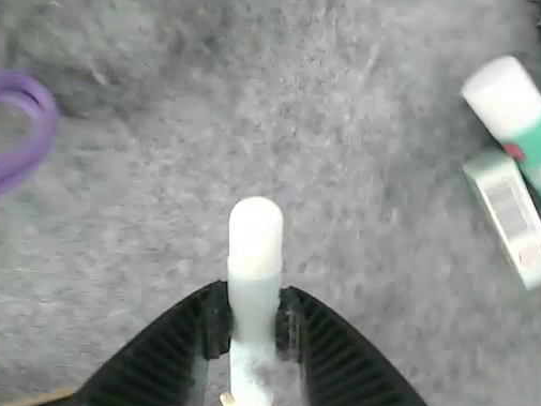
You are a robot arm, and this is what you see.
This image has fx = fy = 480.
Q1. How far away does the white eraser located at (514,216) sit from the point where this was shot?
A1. around 0.186 m

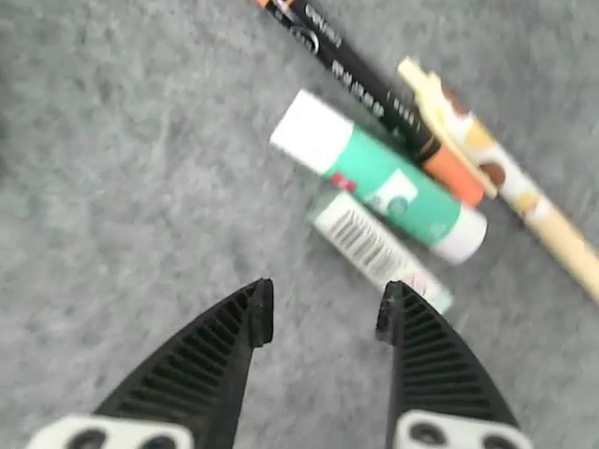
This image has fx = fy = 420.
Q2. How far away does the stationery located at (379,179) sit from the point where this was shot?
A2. around 0.144 m

